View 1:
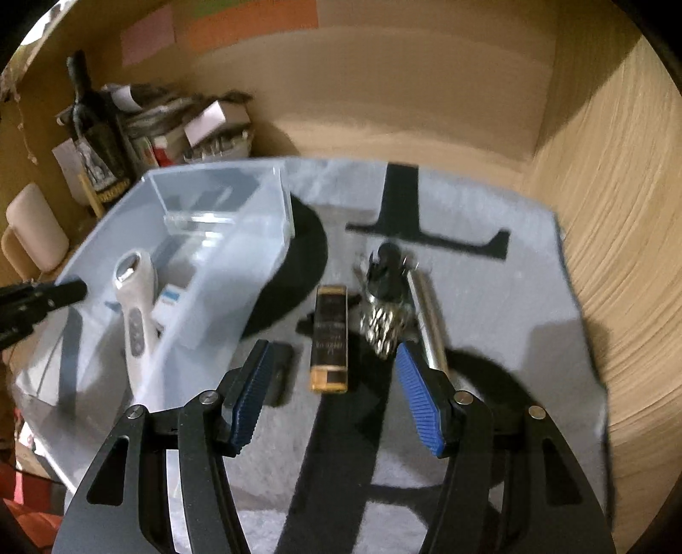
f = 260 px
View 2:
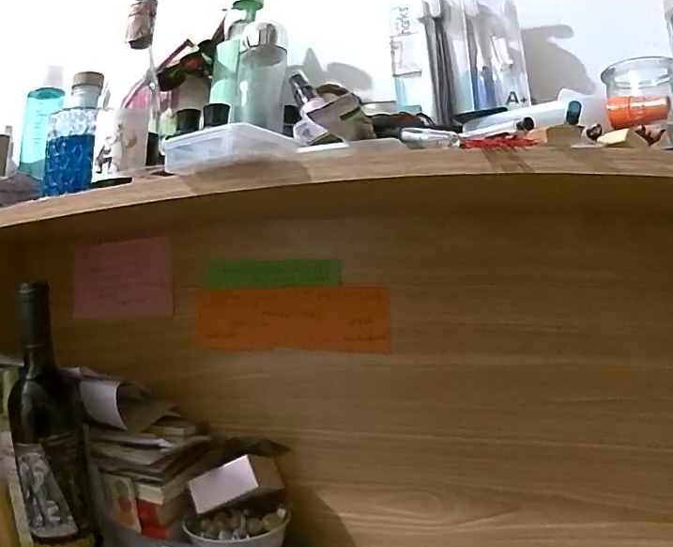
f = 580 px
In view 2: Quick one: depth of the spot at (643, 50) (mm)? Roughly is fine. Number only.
491
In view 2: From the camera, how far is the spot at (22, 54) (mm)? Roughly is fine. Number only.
733
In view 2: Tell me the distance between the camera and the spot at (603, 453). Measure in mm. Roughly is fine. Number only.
481
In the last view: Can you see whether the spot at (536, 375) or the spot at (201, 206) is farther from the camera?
spot at (536, 375)
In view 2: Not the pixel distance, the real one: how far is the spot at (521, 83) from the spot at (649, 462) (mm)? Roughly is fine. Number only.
371
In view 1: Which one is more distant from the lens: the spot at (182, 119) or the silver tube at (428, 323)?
spot at (182, 119)
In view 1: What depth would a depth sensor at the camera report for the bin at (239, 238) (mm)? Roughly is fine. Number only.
154
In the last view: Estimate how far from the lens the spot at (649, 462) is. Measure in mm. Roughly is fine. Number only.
465
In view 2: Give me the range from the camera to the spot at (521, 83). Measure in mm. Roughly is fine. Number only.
480
